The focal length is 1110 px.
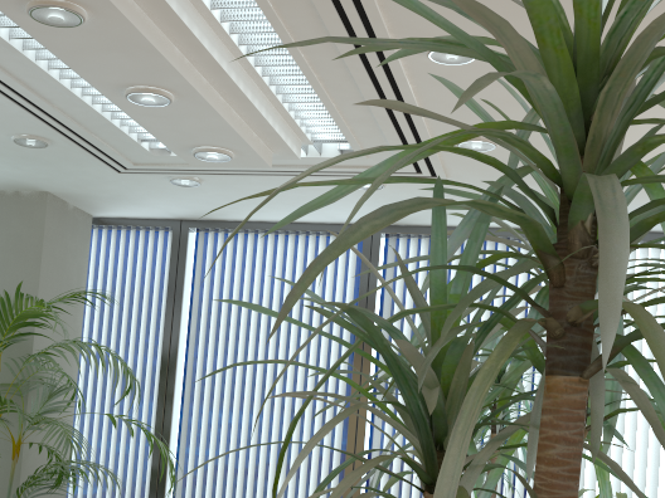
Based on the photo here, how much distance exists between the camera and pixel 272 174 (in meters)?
7.06

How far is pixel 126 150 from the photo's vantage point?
679cm

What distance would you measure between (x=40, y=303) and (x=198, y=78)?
2.35m

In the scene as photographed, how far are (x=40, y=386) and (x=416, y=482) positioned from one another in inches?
112

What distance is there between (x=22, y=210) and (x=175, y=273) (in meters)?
1.28

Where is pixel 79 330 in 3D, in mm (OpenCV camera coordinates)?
(-1988, 633, 8626)

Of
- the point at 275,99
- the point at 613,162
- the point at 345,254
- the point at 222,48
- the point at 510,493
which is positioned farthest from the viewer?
the point at 345,254

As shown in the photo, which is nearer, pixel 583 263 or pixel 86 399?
pixel 583 263

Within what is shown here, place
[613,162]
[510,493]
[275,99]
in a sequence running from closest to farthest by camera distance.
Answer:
[613,162] → [275,99] → [510,493]

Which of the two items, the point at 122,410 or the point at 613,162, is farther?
the point at 122,410

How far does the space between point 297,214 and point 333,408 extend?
22.8ft

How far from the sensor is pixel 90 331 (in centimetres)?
887

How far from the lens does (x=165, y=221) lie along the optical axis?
8.75 meters

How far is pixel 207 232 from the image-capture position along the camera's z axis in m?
8.82

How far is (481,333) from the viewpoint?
126 centimetres

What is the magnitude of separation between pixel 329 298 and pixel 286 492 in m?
1.51

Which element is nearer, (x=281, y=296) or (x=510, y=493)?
(x=510, y=493)

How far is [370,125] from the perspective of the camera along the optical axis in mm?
5955

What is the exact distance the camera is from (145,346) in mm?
8747

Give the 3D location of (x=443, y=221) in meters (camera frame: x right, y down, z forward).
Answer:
(0.12, -0.03, 1.24)

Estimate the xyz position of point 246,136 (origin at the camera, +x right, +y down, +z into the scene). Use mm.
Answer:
(-443, -567, 5740)

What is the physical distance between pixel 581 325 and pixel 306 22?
3.63 meters

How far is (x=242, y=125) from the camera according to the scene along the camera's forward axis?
223 inches
